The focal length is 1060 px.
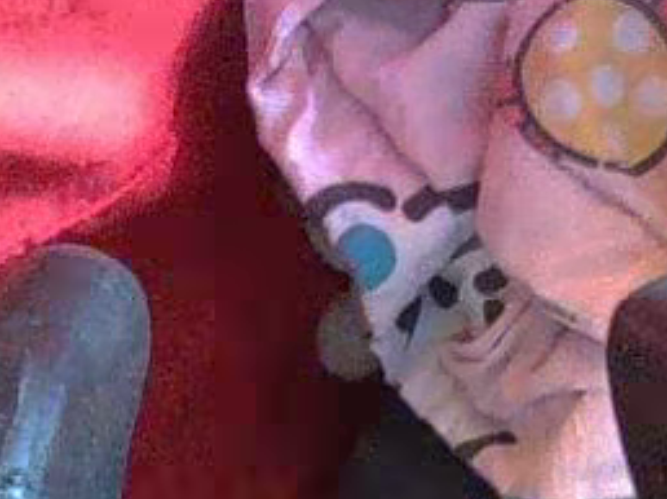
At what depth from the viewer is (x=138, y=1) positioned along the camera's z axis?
1.065 ft

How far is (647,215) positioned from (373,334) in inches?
5.15

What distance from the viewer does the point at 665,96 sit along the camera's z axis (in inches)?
14.07

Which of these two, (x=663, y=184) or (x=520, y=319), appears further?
(x=520, y=319)

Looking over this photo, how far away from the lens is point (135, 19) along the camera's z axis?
0.333 metres

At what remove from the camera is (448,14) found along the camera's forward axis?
416 millimetres

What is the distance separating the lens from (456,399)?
1.505 feet

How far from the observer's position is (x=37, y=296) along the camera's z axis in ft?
0.286

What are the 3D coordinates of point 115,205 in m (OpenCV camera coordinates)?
(-0.083, -0.017, 0.391)

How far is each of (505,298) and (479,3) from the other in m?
0.116

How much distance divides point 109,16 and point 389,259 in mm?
143

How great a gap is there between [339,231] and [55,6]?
0.150m

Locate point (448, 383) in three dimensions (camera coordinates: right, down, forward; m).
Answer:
(0.049, 0.059, 0.461)

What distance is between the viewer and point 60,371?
7.5cm

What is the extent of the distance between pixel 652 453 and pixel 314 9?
0.347 meters

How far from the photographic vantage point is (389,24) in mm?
419

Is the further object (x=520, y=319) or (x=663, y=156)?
(x=520, y=319)

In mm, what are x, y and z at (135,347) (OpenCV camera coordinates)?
(-19, 9, 96)

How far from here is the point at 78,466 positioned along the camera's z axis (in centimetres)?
7.2
